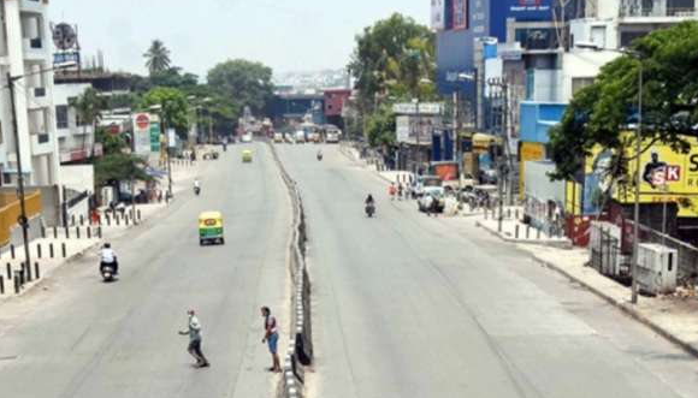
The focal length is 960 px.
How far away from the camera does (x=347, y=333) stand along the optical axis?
85.6 ft

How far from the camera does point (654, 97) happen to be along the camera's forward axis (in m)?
31.3

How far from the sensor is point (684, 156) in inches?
1689

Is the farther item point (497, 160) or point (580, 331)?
point (497, 160)

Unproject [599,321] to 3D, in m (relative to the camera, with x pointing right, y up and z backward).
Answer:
(7.26, -3.56, -28.00)

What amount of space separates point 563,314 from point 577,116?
11.2 meters

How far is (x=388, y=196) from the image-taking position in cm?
7945

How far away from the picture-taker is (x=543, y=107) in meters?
64.4

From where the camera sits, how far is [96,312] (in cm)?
3035

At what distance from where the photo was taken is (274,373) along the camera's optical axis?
21654 mm

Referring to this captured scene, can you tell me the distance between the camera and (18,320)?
96.6ft

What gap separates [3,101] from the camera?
195 ft

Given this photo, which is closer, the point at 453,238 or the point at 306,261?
the point at 306,261

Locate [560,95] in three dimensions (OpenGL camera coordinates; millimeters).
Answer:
(14556, 7133, -66778)

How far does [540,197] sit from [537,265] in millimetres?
15298

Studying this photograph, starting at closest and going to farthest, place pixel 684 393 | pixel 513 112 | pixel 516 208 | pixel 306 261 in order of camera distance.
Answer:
pixel 684 393 → pixel 306 261 → pixel 516 208 → pixel 513 112

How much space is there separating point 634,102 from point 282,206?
1577 inches

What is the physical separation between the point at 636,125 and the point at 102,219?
3952 centimetres

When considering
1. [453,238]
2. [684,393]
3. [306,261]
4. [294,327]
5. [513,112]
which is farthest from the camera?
[513,112]

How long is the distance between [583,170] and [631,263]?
14615mm

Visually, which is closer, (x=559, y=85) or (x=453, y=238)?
(x=453, y=238)

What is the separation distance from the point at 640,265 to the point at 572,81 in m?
35.9

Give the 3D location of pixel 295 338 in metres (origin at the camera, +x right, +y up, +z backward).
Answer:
(-1.22, -3.19, -21.89)
